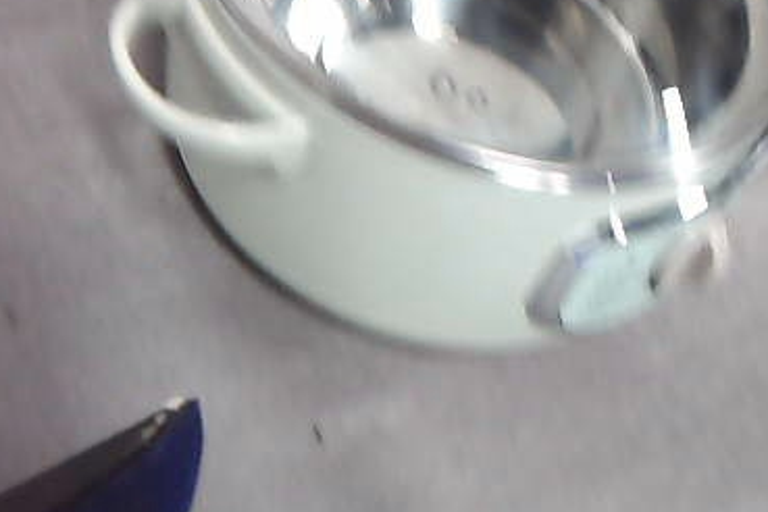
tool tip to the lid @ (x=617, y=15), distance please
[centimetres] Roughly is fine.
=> Approximately 37 cm.
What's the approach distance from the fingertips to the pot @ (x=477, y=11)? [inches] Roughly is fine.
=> Approximately 15 in.
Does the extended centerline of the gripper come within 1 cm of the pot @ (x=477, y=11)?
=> Nope.
